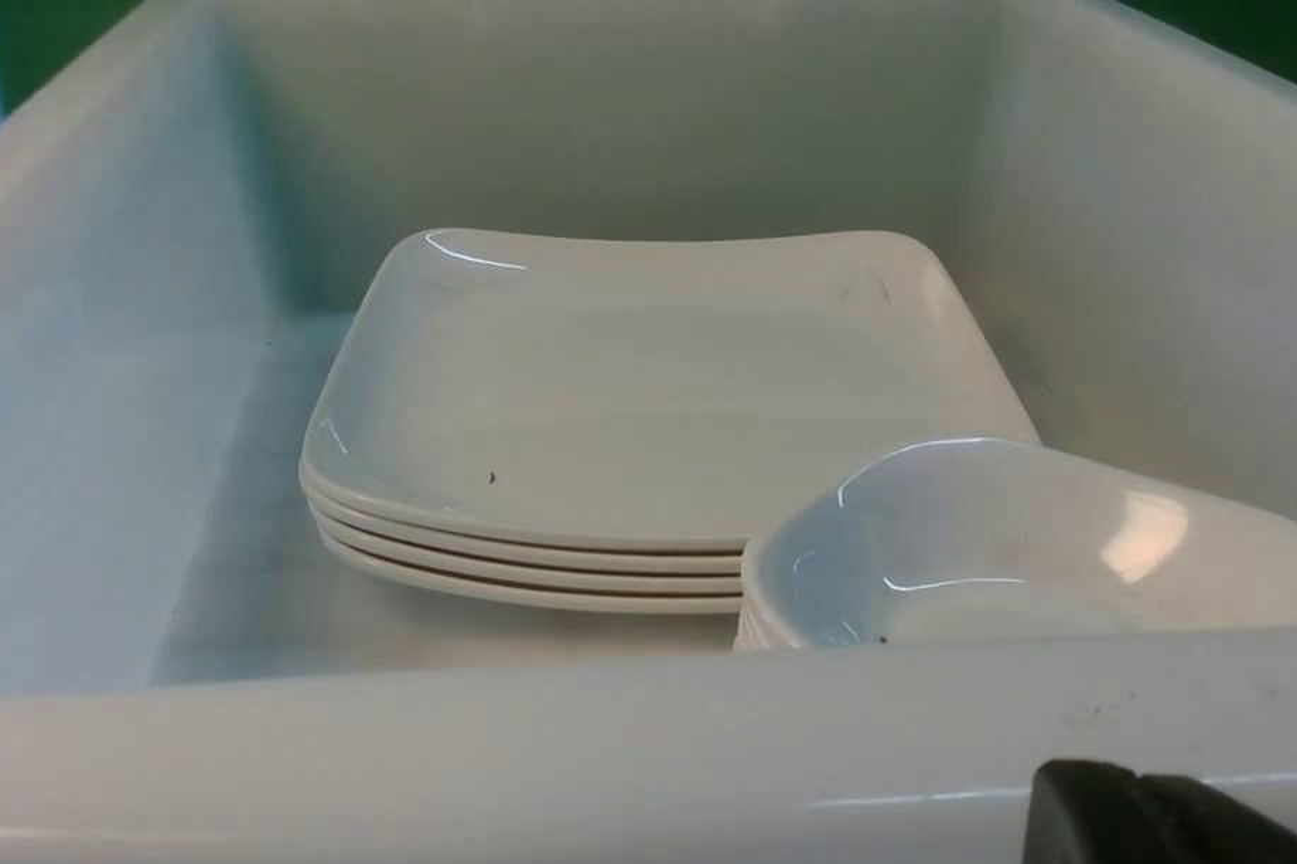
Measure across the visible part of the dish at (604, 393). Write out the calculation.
True size ≈ 24.2 cm
Edge pixels: (324, 390), (1013, 393)
Size in the image = sqrt((1013 - 324)^2 + (393 - 390)^2) = 689 px
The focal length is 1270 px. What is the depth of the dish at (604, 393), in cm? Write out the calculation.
Distance = focal length * true size / size in the image = 1270 * 24.2 / 689 = 44.6 cm
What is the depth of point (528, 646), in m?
0.382
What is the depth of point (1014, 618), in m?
0.295
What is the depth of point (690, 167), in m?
0.586
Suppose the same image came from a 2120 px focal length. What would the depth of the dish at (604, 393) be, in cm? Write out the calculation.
Distance = focal length * true size / size in the image = 2120 * 24.2 / 689 = 74.5 cm
